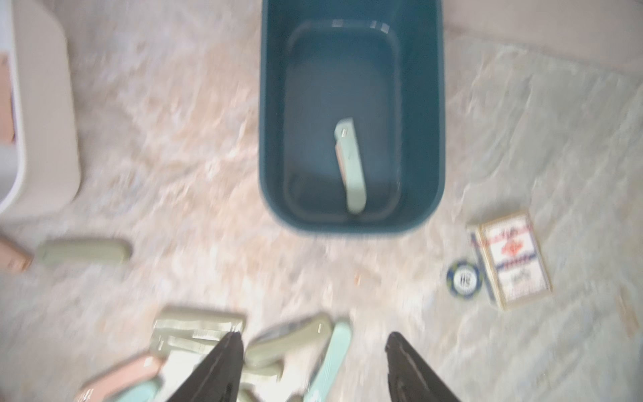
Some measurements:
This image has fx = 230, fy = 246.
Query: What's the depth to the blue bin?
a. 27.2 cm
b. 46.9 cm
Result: a
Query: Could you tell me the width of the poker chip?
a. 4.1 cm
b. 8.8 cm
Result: a
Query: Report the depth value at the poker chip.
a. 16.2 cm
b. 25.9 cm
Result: b
